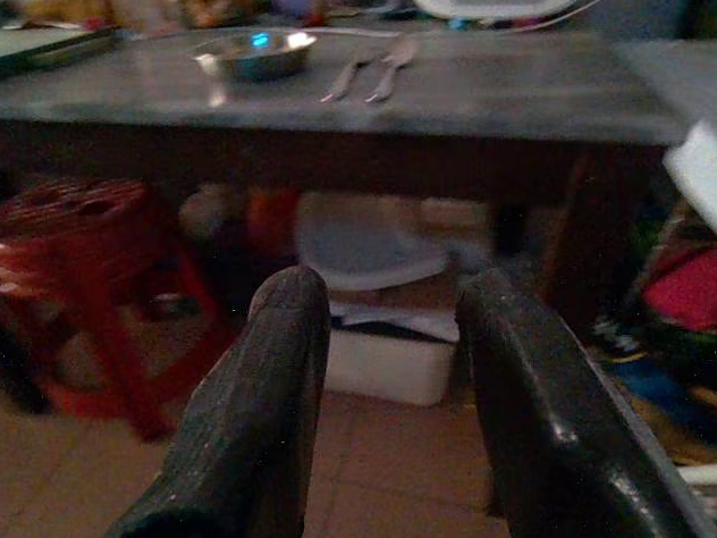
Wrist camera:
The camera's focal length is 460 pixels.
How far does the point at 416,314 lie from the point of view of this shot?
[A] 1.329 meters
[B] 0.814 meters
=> [B] 0.814 meters
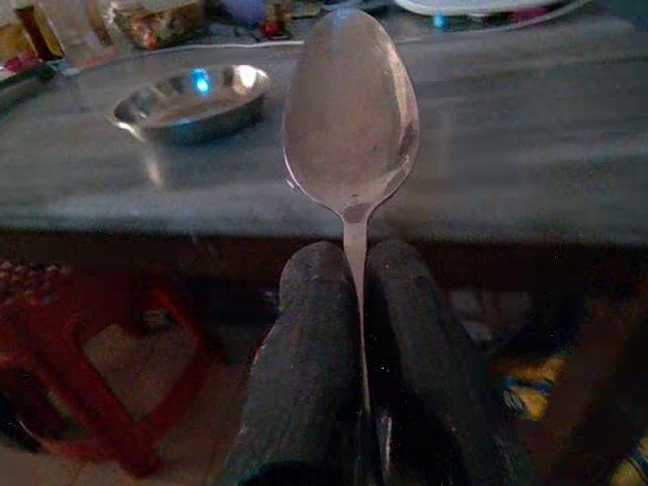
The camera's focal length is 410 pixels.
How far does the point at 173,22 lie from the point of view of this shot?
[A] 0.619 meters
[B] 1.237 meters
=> [A] 0.619 meters
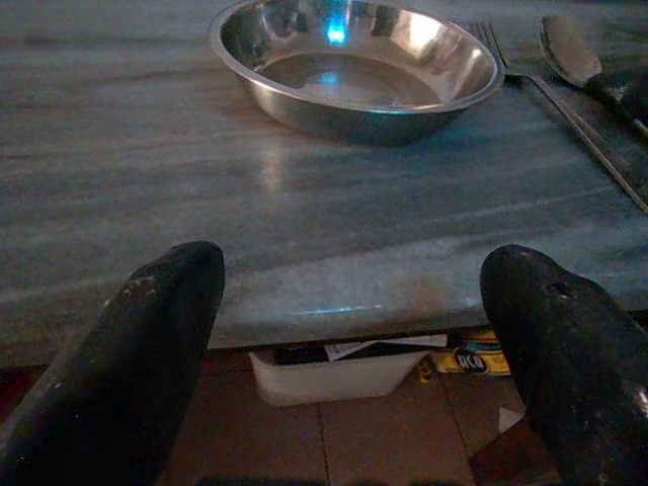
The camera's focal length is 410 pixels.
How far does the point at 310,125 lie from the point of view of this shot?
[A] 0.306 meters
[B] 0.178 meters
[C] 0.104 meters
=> [B] 0.178 meters
